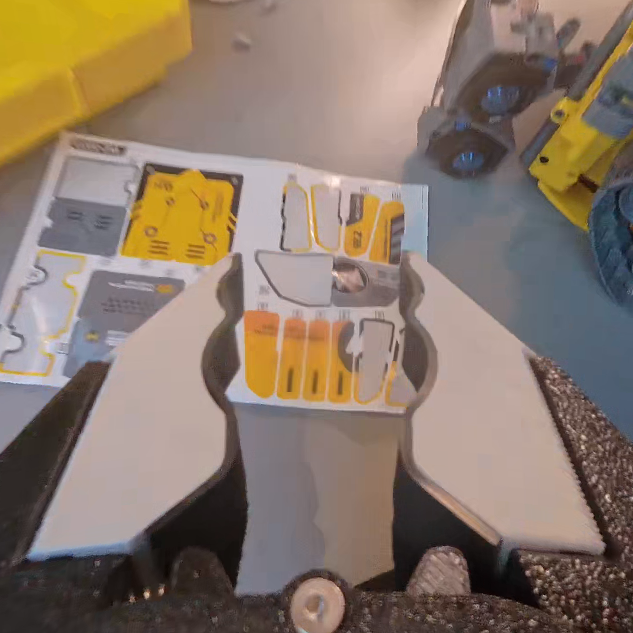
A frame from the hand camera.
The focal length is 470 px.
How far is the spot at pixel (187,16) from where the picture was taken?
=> Estimated at 8.8 in.
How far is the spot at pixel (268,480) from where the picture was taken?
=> Estimated at 7.7 in.
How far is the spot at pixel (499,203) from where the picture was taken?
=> Estimated at 10.2 in.
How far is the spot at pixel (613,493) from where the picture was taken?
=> Estimated at 2.7 in.
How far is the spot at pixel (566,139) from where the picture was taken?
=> Estimated at 8.9 in.
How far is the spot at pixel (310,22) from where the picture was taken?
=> Estimated at 11.7 in.
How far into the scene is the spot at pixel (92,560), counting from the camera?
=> Roughly 2.4 in.
